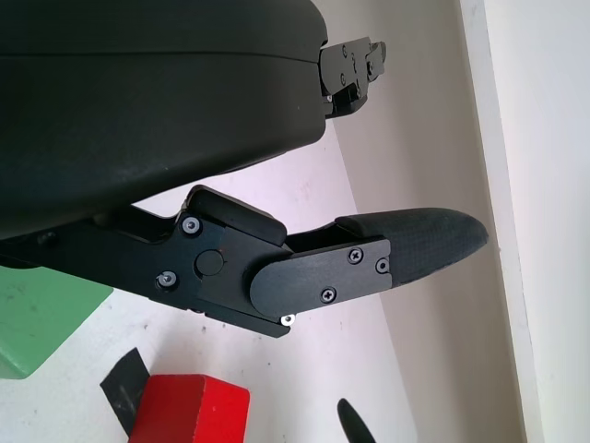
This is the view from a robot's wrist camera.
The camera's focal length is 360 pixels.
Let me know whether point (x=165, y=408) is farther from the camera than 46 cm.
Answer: no
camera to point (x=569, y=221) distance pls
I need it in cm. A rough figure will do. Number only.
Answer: 59
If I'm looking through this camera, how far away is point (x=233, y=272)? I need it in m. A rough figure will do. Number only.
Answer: 0.08
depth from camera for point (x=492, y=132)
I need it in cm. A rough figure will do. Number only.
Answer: 56
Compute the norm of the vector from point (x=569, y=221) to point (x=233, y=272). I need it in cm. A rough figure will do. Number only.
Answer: 69
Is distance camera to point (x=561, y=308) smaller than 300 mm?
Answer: no
